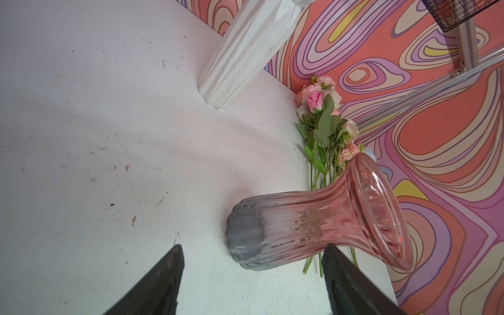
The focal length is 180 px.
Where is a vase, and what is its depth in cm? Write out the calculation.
Location: (282, 226)
Endpoints: (232, 211), (401, 211)
Apparent size = 401 - 232 = 169 px
Actual size ≈ 21.0 cm
Depth = focal length * actual size / apparent size = 180 * 21.0 / 169 = 22.4 cm
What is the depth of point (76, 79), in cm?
23.1
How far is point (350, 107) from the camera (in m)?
0.793
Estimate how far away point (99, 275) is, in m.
0.180
